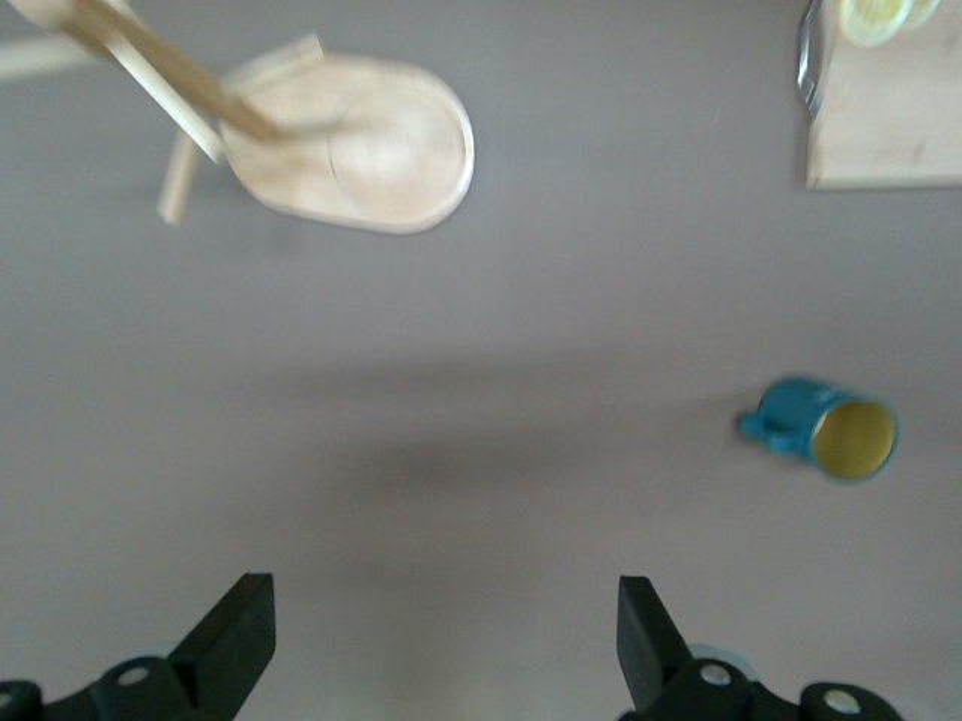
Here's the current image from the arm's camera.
pre-approach TCP alignment for the bamboo rack at pixel (x=355, y=141) - 0.104m to the left; 0.228m up.
forward distance from fingertips along the gripper's axis to the bamboo rack at pixel (x=355, y=141) - 0.365m.
